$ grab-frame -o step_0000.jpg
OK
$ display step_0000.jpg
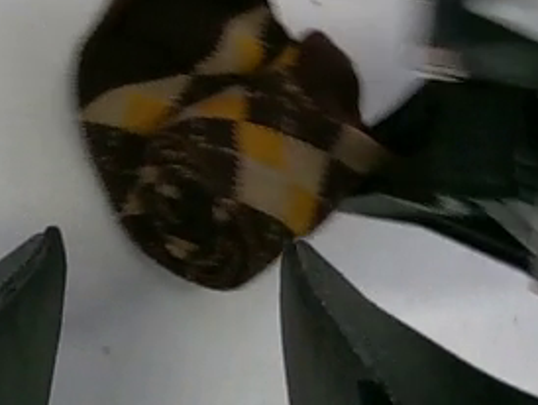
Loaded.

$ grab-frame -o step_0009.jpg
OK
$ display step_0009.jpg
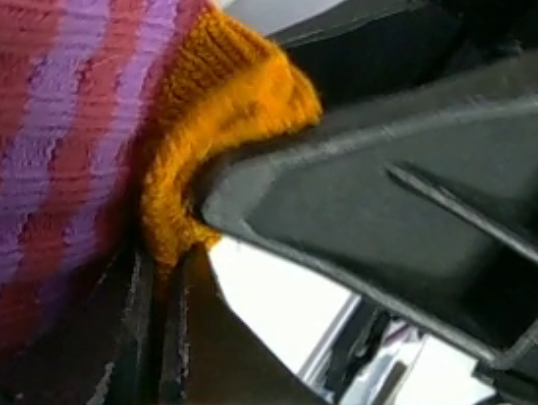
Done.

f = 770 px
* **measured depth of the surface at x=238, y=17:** 16 centimeters
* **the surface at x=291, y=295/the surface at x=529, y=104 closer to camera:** the surface at x=529, y=104
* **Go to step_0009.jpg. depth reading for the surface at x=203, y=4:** 13 centimeters
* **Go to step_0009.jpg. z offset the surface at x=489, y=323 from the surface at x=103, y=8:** 6 centimeters
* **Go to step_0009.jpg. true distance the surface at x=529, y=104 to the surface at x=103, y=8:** 7 centimeters
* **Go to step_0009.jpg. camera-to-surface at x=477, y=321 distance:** 17 centimeters
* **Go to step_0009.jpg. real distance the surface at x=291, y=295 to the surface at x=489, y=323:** 16 centimeters
